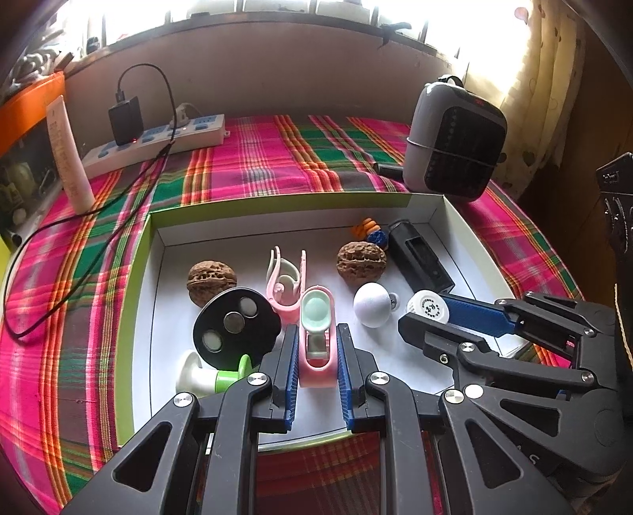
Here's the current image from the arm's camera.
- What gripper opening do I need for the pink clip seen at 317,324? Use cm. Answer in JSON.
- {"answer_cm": 1.7}
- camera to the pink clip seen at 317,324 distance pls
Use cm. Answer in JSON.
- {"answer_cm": 11.0}
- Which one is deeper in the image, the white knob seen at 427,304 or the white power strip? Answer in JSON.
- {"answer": "white power strip"}
